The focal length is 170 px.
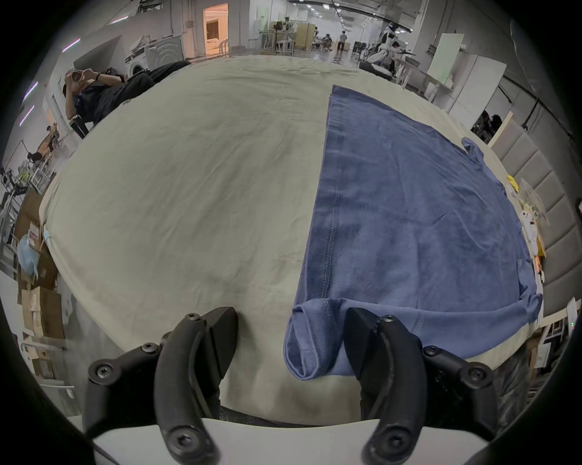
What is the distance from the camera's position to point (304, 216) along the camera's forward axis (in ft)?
0.44

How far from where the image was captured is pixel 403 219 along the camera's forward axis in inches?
5.55

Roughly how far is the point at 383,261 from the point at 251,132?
0.20 meters

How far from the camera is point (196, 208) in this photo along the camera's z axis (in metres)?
0.13

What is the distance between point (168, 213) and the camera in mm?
126

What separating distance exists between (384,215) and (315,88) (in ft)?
1.08

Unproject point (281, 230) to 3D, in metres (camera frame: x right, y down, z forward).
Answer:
(-0.007, -0.002, 0.127)

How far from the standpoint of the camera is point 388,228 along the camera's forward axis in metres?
0.14

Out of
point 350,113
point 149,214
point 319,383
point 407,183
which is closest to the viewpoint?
point 319,383

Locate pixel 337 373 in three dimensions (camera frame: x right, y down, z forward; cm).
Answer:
(3.2, 9.6, 9.0)

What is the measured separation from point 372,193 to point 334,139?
3.51 inches

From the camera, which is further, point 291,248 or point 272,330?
point 291,248

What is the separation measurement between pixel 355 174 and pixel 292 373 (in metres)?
0.18

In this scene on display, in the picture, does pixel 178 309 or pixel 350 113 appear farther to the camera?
pixel 350 113

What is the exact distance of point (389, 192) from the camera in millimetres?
155

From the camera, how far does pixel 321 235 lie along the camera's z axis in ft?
0.42

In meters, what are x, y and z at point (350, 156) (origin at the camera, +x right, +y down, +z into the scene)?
(0.066, -0.087, 0.174)

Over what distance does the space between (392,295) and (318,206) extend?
3.60 inches

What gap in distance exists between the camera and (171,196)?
134mm

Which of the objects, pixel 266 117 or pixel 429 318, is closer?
pixel 429 318

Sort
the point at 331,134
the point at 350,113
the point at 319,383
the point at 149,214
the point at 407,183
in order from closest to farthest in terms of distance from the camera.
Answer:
the point at 319,383 → the point at 149,214 → the point at 407,183 → the point at 331,134 → the point at 350,113

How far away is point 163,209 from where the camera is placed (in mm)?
128

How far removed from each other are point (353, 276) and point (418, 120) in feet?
1.52
